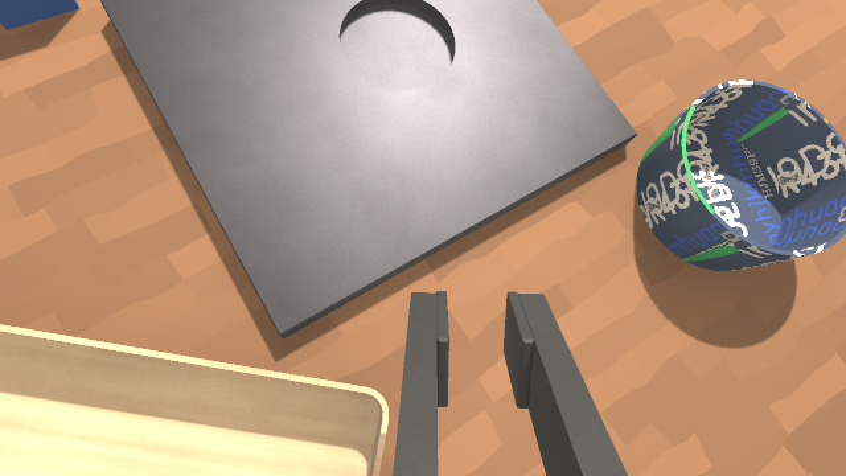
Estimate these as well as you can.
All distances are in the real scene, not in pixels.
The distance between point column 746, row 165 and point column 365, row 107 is 155 mm.
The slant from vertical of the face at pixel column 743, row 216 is 90°.
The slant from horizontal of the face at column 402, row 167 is 0°.
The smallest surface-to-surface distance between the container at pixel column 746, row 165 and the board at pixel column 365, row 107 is 7 mm.
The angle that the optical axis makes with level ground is 71°.
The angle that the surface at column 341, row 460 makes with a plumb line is 90°.
